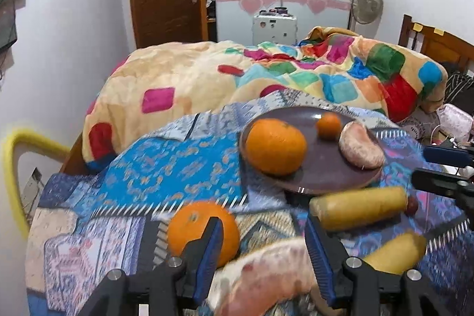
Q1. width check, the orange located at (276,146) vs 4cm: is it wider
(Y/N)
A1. Y

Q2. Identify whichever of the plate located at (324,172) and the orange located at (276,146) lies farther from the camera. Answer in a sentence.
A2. Between the orange located at (276,146) and the plate located at (324,172), the one that lies farther from the camera is the plate.

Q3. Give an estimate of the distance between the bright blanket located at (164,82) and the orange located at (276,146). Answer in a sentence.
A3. The distance of the bright blanket located at (164,82) from the orange located at (276,146) is about 471mm.

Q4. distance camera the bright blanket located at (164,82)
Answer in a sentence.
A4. The bright blanket located at (164,82) is at a depth of 505mm.

